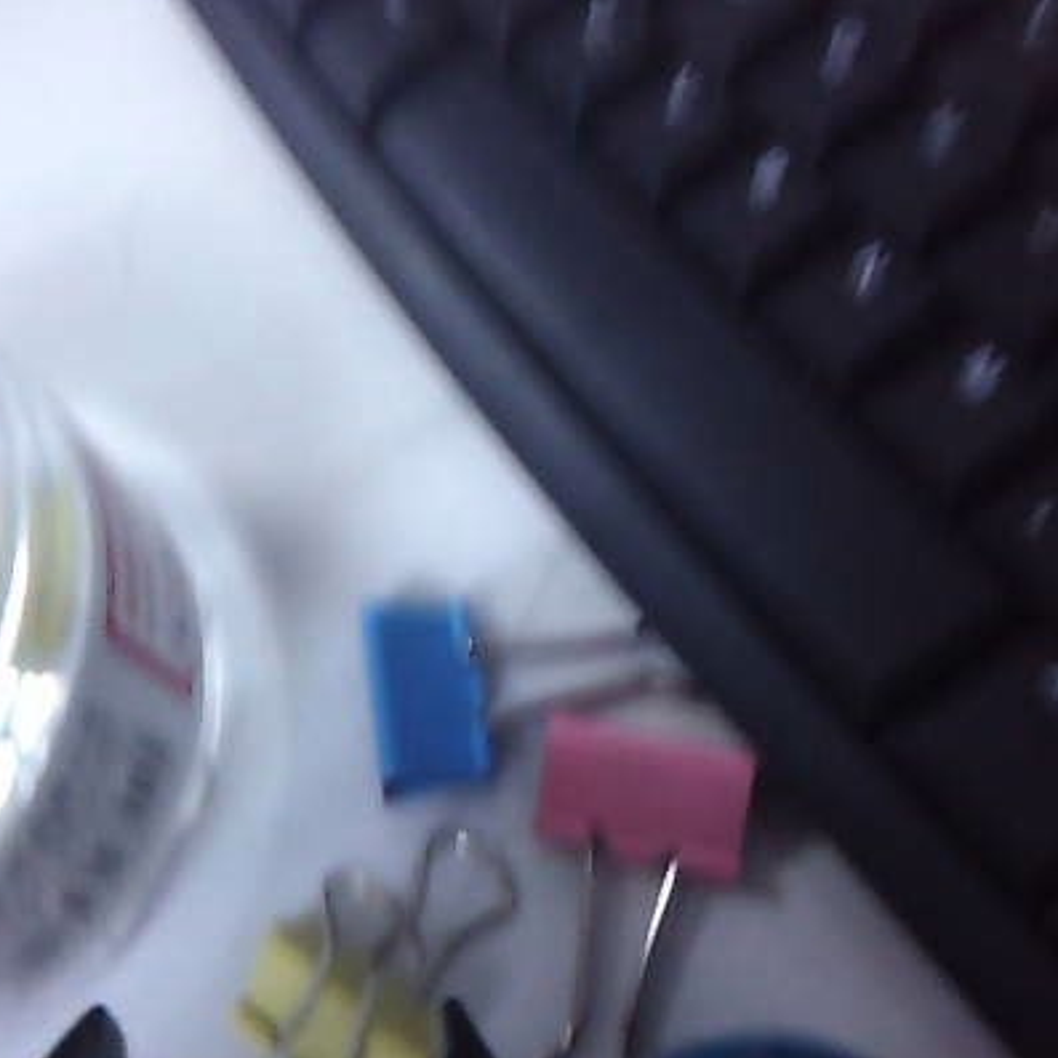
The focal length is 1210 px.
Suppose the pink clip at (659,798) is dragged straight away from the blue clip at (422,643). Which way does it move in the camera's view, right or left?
right
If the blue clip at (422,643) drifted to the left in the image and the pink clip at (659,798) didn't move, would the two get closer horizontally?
no
